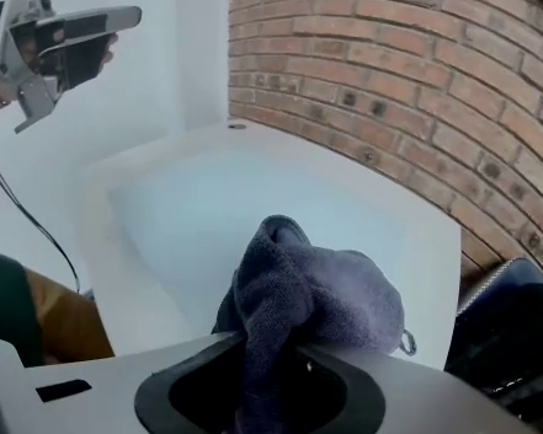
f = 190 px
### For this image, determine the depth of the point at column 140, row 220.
25.6 cm.

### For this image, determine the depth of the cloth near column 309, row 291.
9.0 cm.

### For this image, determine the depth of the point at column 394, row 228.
30.3 cm.

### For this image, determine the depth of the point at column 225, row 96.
71.2 cm.

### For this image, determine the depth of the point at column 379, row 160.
45.0 cm.

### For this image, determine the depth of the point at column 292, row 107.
55.6 cm.

